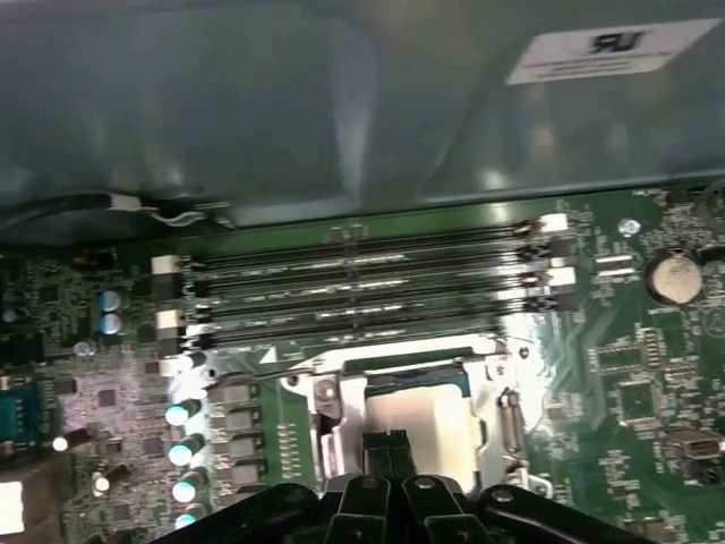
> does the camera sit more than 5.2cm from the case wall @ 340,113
yes
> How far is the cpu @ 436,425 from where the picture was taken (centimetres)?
17.3cm
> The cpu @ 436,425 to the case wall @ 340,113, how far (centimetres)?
12.5cm
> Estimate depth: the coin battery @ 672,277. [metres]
0.182m
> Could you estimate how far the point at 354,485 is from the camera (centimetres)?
11.1cm
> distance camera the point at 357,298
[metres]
0.182m
